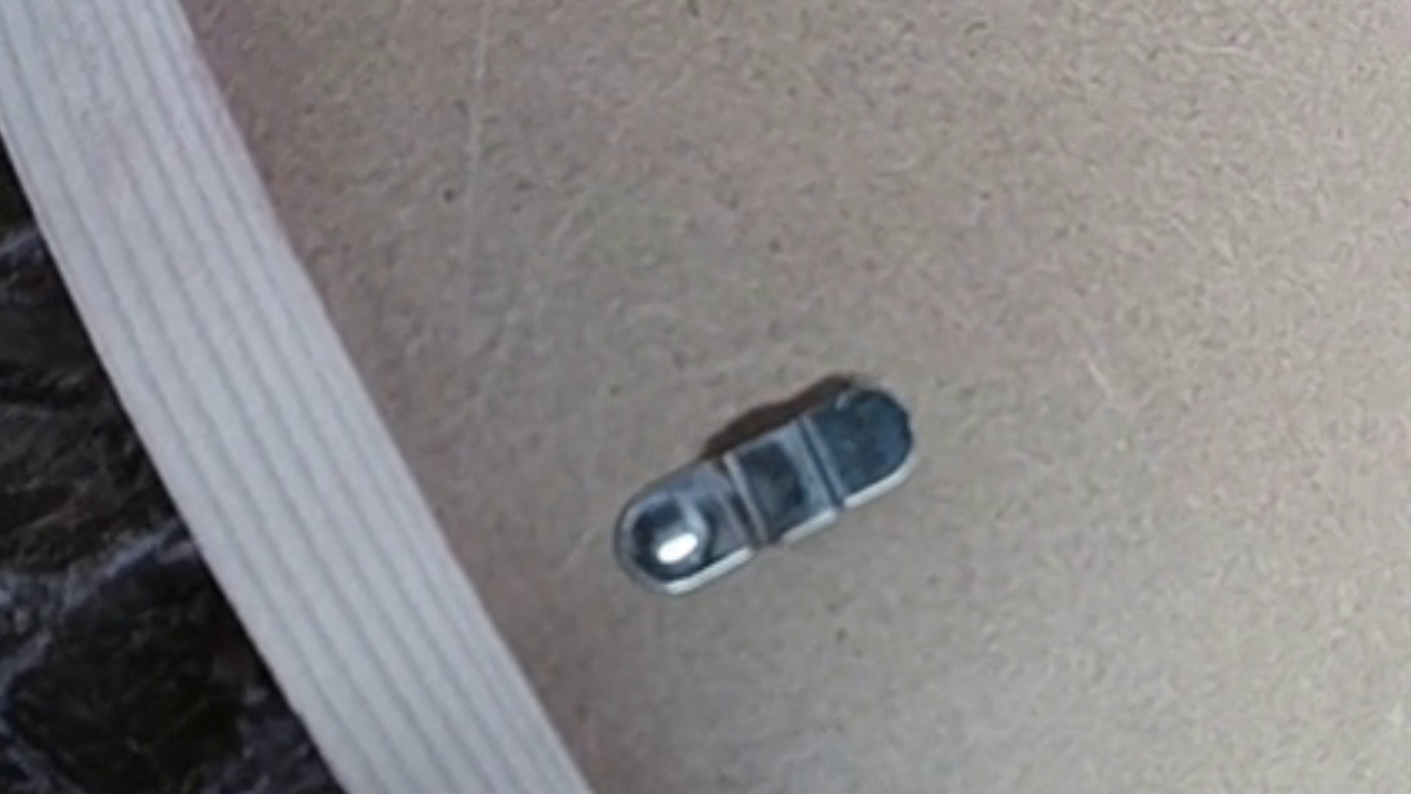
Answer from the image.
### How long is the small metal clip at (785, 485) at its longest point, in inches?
1.1 in.

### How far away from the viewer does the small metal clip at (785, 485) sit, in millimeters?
95 mm.

